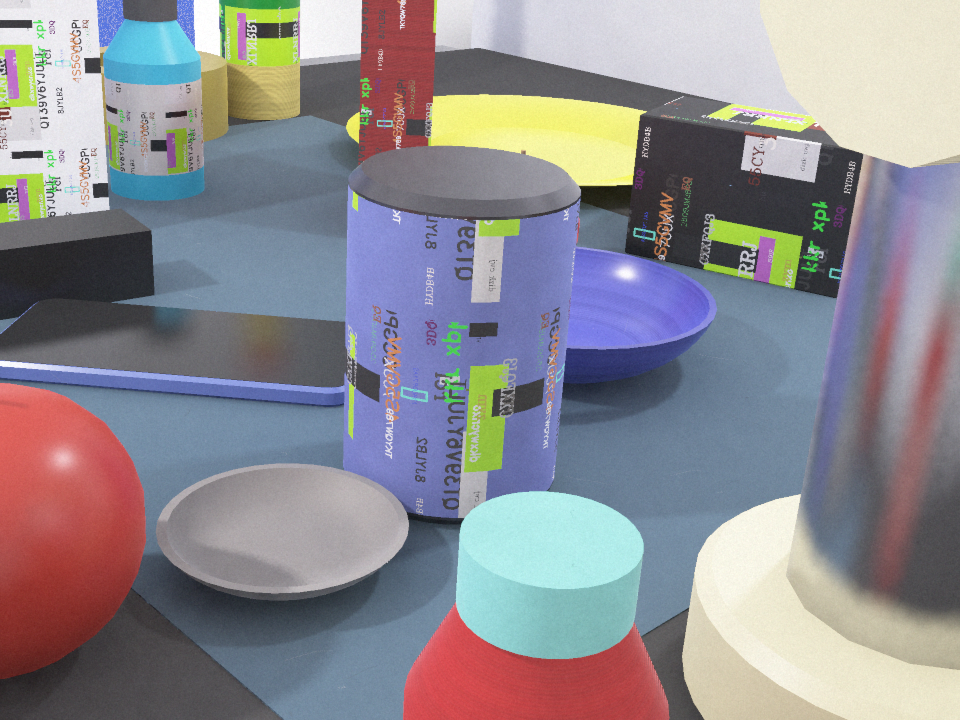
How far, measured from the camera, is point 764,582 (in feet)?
1.05

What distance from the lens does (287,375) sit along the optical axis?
0.48 metres

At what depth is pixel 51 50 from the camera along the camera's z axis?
23.86 inches

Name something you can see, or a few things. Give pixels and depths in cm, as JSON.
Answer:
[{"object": "can", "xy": [456, 324], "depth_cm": 37.2}, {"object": "bottle", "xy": [154, 105], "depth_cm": 69.8}]

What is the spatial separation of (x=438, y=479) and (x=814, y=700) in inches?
5.83

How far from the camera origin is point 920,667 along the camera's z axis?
290mm

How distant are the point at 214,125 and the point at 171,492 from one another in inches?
19.75

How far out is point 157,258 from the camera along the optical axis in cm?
62.7

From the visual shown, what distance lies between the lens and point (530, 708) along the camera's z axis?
19.3 centimetres

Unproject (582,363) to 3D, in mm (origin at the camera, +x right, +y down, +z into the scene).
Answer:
(40, 1, 477)

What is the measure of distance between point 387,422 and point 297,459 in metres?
0.06

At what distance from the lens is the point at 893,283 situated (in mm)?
270

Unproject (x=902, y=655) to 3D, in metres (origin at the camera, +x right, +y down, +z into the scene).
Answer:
(0.100, 0.070, 0.292)

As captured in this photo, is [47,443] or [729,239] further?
[729,239]

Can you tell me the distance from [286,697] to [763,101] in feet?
2.87

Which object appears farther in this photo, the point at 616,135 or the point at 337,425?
the point at 616,135

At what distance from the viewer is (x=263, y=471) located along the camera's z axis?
1.322 feet

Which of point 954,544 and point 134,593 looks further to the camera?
point 134,593
